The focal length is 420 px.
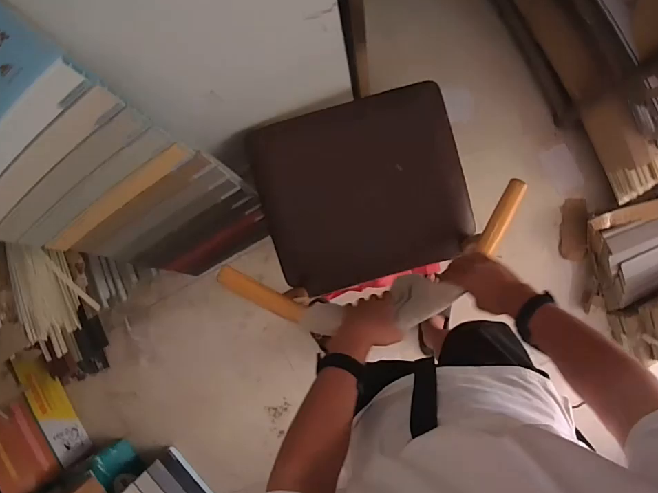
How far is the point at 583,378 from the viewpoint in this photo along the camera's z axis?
0.383 metres

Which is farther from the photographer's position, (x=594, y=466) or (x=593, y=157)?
(x=593, y=157)

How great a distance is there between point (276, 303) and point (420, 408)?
0.316 metres

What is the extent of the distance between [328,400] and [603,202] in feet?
4.021

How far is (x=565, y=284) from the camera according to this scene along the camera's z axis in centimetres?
128.8

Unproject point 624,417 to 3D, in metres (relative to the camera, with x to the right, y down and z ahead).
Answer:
(0.290, 0.169, 0.321)

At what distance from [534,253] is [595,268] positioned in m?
0.216

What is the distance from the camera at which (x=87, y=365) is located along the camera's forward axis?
146.1 centimetres

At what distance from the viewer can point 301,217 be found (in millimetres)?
985

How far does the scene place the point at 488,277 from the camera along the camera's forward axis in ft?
1.926

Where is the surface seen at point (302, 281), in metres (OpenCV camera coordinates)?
(-0.061, 0.079, 0.963)

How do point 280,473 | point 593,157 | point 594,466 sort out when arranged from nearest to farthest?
point 594,466 < point 280,473 < point 593,157

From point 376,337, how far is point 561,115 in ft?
3.628

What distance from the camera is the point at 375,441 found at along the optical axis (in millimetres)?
479

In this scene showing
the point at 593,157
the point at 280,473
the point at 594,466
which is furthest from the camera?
the point at 593,157

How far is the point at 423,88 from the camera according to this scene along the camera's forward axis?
3.032 feet

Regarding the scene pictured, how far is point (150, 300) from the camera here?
1.441 meters

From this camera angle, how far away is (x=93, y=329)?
1.440 meters

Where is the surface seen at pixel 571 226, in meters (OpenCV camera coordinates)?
(0.806, -0.084, 1.257)

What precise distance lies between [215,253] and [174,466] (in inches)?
33.31

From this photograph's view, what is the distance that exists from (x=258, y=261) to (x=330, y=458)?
100.6 centimetres

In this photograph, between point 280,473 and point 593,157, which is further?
point 593,157
